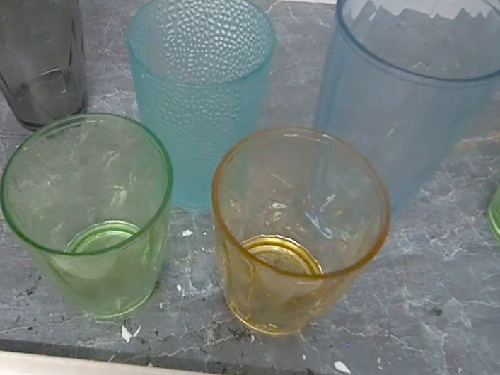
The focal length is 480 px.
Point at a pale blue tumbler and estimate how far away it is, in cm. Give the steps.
Location: (203, 41)
Edge pixels: (138, 109), (267, 87)
Apparent size = √((267 - 138)² + (109 - 87)²) = 131 px
Actual size ≈ 7.1 cm
Depth = focal length · actual size / apparent size = 480 · 7.1 / 131 = 26.0 cm
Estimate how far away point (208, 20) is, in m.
0.28
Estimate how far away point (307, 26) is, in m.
0.44
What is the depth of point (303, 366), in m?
0.27
